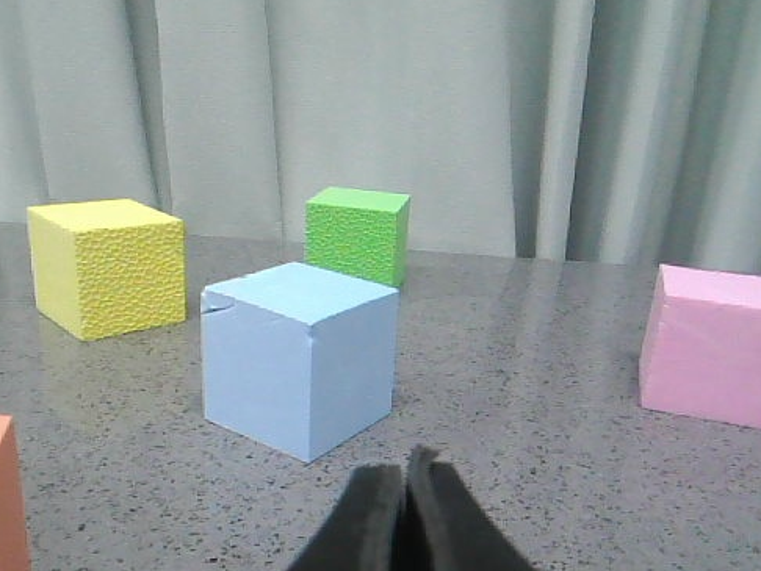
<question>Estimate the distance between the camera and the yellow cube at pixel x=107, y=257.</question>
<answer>40 cm</answer>
